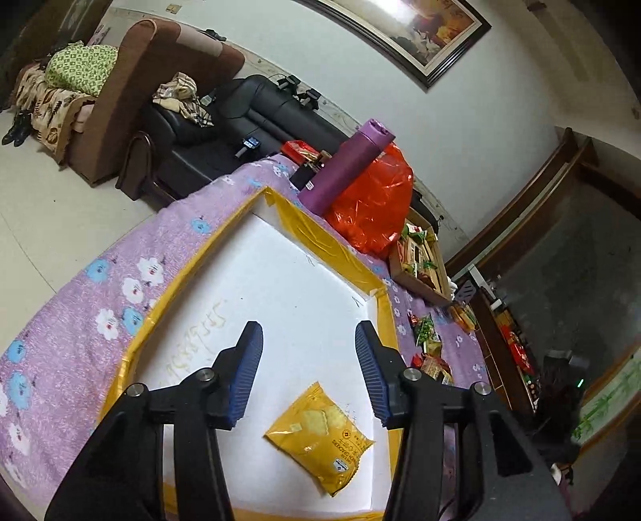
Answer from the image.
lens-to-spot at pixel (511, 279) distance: 1356 millimeters
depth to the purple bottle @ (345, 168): 419 millimeters
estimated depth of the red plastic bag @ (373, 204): 472 millimeters
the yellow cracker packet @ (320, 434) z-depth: 140 millimeters
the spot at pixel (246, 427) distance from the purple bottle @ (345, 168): 413 millimeters
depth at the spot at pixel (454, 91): 1254 millimeters
